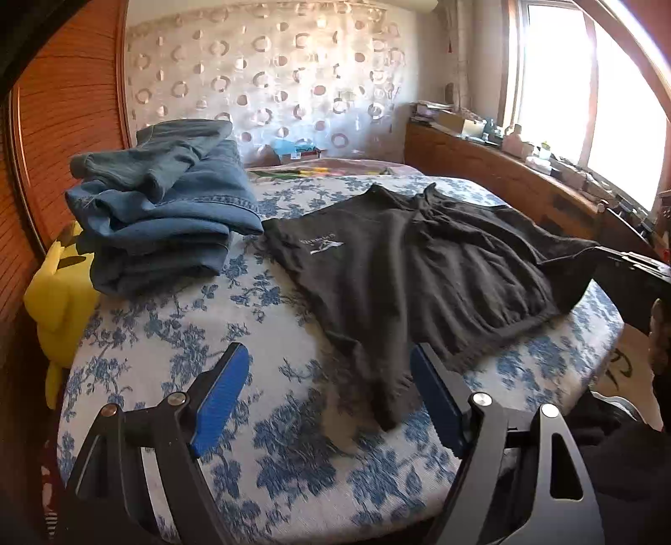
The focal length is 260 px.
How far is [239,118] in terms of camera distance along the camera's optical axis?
1.597 m

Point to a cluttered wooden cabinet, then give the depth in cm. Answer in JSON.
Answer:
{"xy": [503, 176], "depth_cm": 119.7}

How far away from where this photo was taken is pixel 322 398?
0.489 feet

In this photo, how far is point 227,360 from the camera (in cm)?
9.5

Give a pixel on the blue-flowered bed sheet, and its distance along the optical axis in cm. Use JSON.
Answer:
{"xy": [189, 336], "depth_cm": 17.7}

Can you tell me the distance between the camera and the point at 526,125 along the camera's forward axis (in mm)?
1162

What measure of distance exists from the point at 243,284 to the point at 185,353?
0.269ft

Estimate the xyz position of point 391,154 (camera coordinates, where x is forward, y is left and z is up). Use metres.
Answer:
(2.070, -0.547, 1.137)

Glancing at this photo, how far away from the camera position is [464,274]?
23.2 cm

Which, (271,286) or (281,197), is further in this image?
(281,197)

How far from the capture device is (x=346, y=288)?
0.705 feet

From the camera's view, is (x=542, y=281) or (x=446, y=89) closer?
(x=542, y=281)

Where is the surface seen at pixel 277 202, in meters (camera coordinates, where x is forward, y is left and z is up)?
(0.349, 0.073, 0.113)

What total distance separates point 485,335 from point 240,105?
6.830 feet

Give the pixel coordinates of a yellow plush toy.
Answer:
[59, 294]

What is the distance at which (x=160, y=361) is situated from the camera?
158mm

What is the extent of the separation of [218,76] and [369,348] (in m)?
2.112

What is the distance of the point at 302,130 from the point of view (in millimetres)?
1808

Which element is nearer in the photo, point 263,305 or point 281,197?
point 263,305

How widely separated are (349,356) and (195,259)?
151mm
